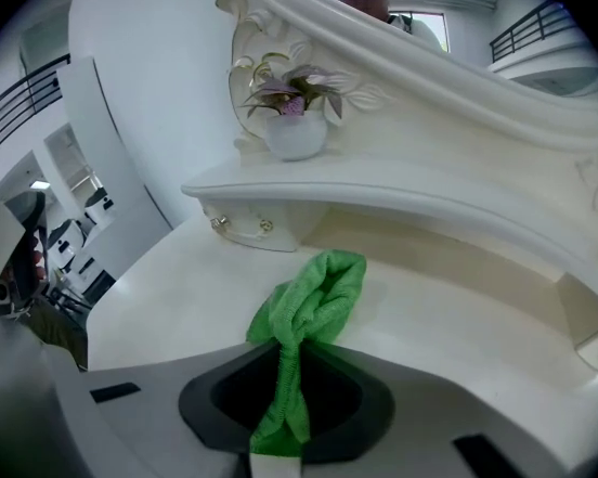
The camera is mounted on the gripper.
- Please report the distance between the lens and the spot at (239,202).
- Its depth is about 16.5cm.
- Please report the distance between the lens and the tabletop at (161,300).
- Its depth is about 16.4cm.
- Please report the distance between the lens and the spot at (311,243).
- Its depth is about 19.8cm.
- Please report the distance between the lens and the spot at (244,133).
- Its depth is about 23.9cm.
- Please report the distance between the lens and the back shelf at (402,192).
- Its depth is about 8.5cm.
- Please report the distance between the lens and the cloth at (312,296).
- Its depth is about 10.9cm.
